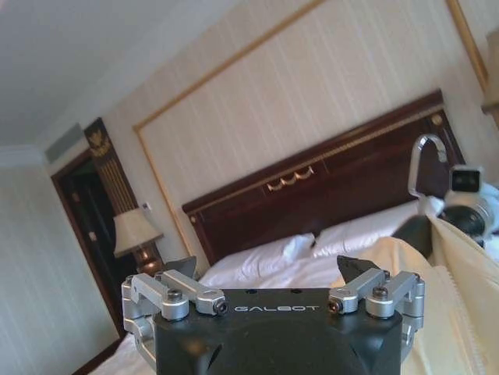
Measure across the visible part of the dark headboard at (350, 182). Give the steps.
Actual size ≈ 188.8 cm
Endpoints: (204, 249), (454, 136)
Size in the image = √((454 - 204)² + (249 - 136)²) = 274 px
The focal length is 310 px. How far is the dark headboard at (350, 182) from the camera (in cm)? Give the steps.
Depth = focal length × actual size / size in the image = 310 × 188.8 / 274 = 213.6 cm
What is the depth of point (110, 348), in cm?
340.6
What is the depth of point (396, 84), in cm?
172.3
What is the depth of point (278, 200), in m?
2.150
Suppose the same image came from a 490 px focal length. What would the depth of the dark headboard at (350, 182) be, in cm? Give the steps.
Depth = focal length × actual size / size in the image = 490 × 188.8 / 274 = 337.6 cm
